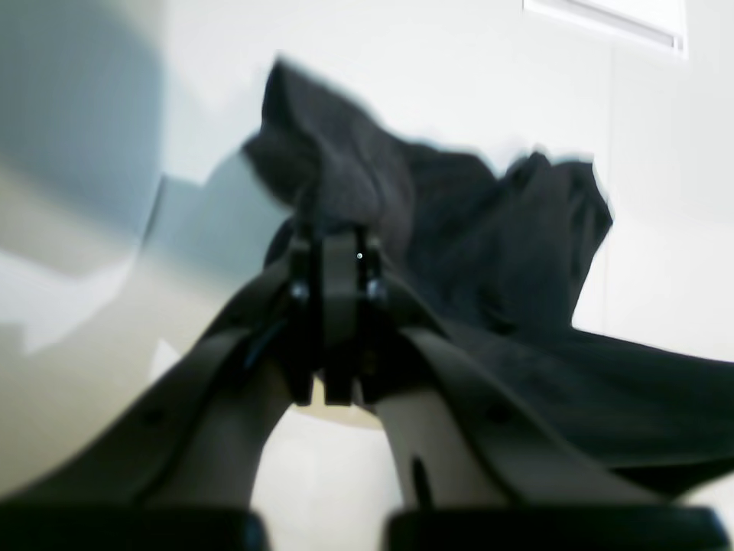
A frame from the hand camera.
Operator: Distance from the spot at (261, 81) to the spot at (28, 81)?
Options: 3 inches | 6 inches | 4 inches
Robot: 6 inches
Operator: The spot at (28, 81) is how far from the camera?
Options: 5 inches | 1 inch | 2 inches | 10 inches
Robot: 10 inches
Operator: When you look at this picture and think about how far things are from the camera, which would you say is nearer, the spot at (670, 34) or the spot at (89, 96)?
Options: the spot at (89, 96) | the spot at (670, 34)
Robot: the spot at (89, 96)
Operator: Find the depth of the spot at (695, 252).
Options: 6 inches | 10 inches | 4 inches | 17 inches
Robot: 17 inches
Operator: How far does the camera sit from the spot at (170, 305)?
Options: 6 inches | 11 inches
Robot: 11 inches
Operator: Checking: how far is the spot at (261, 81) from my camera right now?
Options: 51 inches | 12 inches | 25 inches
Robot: 12 inches
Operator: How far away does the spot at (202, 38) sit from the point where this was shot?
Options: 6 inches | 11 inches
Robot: 11 inches
